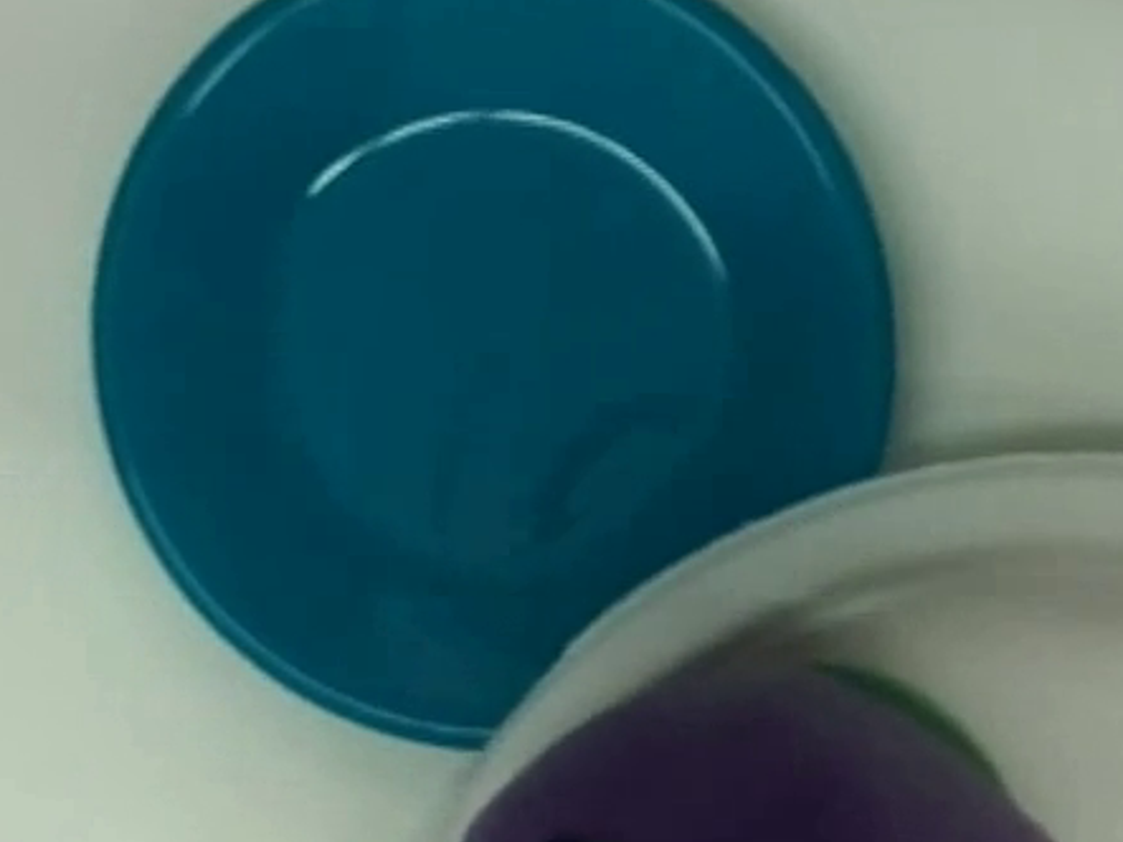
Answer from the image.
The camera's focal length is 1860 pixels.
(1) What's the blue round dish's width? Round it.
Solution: 10 cm
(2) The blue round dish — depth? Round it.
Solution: 23 cm
